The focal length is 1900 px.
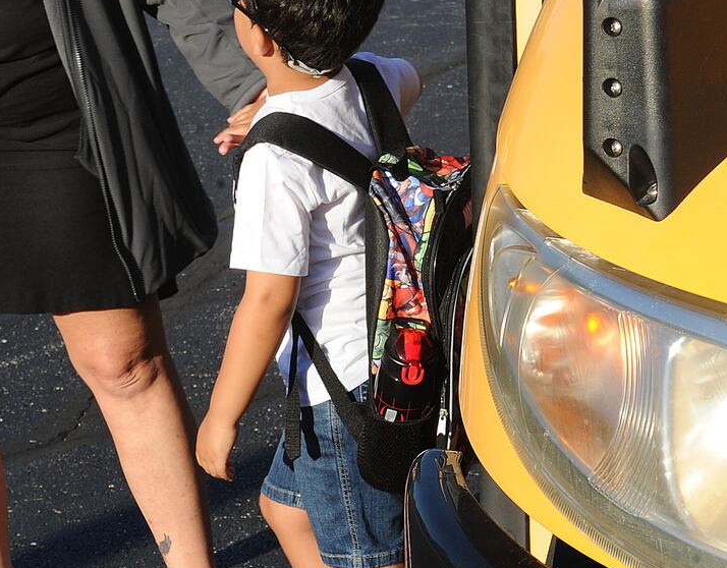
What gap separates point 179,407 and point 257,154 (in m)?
0.77

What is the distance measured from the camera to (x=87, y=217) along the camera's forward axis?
120 inches

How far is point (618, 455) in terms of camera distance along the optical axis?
1.45m

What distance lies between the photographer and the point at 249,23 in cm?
267

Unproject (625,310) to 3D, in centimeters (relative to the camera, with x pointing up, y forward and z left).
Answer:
(-2, 144, -20)

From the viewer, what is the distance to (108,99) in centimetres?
297

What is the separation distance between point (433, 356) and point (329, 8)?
0.51 m

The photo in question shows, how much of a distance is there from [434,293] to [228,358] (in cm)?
39

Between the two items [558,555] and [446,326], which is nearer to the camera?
[558,555]

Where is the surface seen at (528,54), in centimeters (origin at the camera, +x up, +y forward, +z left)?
(22, 183, -16)

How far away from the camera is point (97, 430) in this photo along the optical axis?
413 cm

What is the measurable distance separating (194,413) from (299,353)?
5.00ft

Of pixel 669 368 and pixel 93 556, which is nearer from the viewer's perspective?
pixel 669 368

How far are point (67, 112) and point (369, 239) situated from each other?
800 millimetres

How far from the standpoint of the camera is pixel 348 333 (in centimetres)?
270

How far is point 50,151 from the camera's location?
305 cm

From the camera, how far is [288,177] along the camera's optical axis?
2.59 meters

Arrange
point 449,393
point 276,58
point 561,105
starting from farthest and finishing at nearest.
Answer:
point 276,58
point 449,393
point 561,105

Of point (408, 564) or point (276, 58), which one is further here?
point (276, 58)

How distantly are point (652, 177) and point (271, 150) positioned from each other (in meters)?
1.19

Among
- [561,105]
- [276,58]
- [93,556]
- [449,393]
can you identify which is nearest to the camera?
[561,105]

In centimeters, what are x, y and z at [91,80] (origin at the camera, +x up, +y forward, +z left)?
(31, 295, 42)

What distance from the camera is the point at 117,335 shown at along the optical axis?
10.2ft
